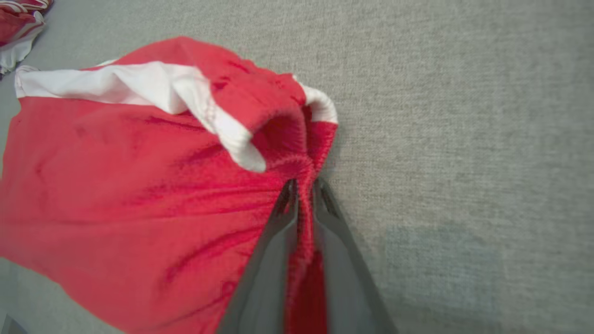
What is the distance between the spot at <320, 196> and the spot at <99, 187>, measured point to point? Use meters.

About 0.134 m, straight-line.

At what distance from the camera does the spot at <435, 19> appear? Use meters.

Maybe 0.102 m.

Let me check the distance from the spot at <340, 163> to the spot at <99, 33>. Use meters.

Roughly 0.263 m in a straight line.

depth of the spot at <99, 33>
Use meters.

Around 0.207 m.

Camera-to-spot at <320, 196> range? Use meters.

I'd estimate 0.086 m.

